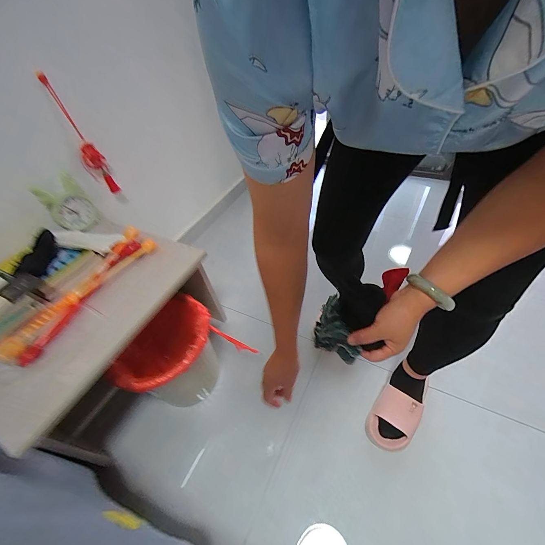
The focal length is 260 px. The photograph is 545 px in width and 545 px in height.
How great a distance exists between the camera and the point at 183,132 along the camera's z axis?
1326 millimetres

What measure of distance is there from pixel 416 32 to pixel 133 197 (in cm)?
107.5

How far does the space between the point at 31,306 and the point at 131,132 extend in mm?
761

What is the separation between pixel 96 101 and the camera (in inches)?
35.23

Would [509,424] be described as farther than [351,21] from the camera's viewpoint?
Yes

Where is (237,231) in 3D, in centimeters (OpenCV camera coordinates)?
(-22.4, -26.6, 171.3)

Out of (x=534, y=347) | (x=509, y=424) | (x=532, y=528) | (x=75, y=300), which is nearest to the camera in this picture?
(x=75, y=300)

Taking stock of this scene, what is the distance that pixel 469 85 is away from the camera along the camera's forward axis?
6.96 inches

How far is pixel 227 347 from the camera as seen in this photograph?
3.022ft

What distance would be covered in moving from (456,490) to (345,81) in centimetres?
110.6

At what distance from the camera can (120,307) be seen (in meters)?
0.687

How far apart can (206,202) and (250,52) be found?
133.1 centimetres

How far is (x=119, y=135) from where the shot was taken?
0.959m

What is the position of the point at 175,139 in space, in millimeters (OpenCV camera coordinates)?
(-472, -645, 1277)

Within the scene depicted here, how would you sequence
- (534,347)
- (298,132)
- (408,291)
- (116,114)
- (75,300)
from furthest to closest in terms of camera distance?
(534,347) → (116,114) → (75,300) → (408,291) → (298,132)

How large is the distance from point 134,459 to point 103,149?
93.8cm

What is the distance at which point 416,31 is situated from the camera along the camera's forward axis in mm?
153

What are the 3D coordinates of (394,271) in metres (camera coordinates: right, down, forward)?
(0.211, -0.002, 0.451)

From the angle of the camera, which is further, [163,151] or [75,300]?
[163,151]

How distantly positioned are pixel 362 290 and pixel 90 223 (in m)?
0.882

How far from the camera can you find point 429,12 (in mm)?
144

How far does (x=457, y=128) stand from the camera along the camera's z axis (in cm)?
23.0
